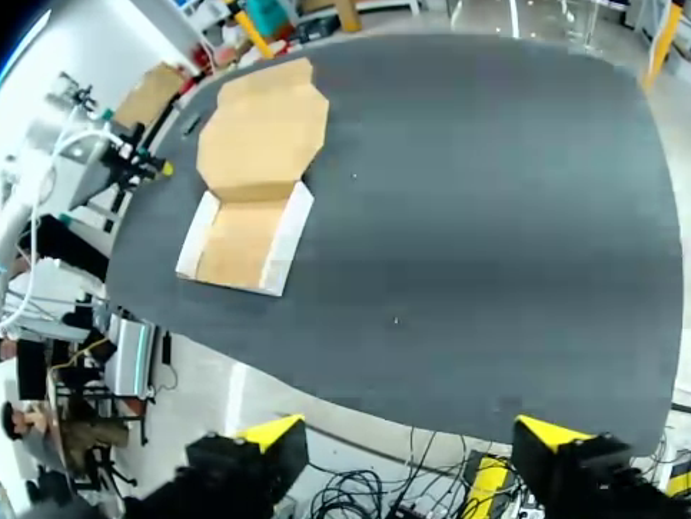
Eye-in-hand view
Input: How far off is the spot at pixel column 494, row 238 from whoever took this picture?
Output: about 30 cm
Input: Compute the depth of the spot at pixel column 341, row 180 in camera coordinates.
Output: about 41 cm
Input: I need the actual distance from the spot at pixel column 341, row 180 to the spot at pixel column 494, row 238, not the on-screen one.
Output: about 22 cm
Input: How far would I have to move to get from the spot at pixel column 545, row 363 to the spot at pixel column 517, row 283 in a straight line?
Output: about 9 cm
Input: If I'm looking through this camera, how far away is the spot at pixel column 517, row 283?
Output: about 27 cm
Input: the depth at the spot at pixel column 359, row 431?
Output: about 95 cm
